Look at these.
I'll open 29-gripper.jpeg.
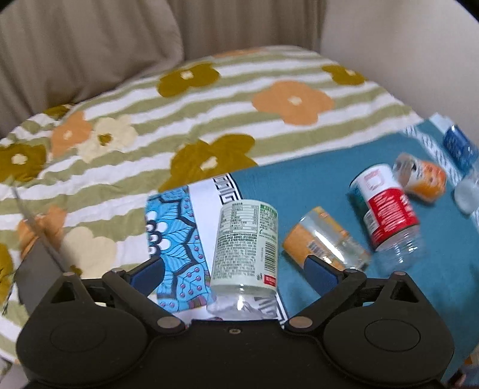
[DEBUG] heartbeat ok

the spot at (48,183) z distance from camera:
58.7 centimetres
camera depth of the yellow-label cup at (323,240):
18.7 centimetres
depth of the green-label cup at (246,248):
18.6 centimetres
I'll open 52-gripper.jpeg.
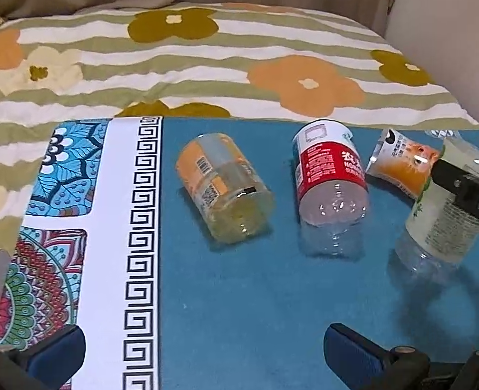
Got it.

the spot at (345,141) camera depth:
33.7 centimetres
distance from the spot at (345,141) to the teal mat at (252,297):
16.7 centimetres
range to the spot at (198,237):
31.4 centimetres
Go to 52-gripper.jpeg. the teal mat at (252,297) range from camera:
28.2 centimetres
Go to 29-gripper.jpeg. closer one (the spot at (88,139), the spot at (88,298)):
the spot at (88,298)
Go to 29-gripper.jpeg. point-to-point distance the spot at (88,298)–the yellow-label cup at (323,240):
18.1 centimetres
